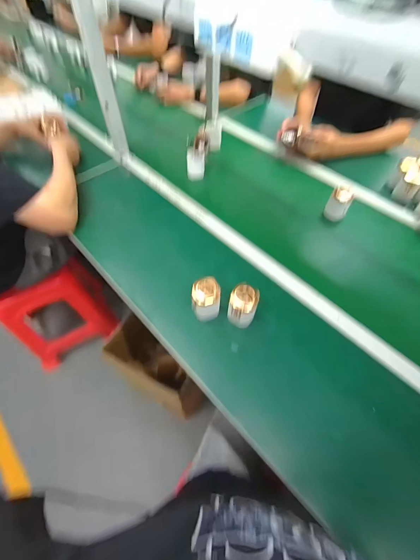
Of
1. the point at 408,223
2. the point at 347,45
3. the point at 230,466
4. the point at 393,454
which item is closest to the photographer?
the point at 347,45

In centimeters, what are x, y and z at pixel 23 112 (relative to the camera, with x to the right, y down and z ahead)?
(-67.1, -60.5, 94.7)

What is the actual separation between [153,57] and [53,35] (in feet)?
1.973

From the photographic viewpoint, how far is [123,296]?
0.615 meters

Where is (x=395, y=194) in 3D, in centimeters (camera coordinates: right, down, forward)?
(57.3, -26.6, 81.2)

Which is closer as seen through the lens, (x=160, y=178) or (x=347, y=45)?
(x=347, y=45)

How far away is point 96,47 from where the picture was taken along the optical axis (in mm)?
684

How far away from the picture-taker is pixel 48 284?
91.6 centimetres

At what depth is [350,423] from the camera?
53.2 cm

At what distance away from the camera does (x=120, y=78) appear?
57.22 inches

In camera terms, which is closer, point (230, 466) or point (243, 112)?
point (230, 466)

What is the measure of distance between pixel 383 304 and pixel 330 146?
21.51 inches

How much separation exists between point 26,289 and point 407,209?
4.072 ft

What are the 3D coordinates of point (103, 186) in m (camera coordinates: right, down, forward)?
(-0.344, -0.303, 0.853)

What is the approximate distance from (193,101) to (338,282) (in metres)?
0.948

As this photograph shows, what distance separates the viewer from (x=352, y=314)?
0.701 m

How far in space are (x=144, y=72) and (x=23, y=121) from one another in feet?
2.146

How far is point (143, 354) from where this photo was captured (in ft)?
3.104

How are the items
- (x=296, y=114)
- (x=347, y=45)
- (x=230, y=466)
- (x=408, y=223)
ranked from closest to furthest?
(x=347, y=45) → (x=230, y=466) → (x=408, y=223) → (x=296, y=114)

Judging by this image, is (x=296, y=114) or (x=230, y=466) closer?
(x=230, y=466)

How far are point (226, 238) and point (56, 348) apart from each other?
100.7 centimetres

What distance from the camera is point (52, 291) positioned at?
940 mm

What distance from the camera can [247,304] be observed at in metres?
0.527
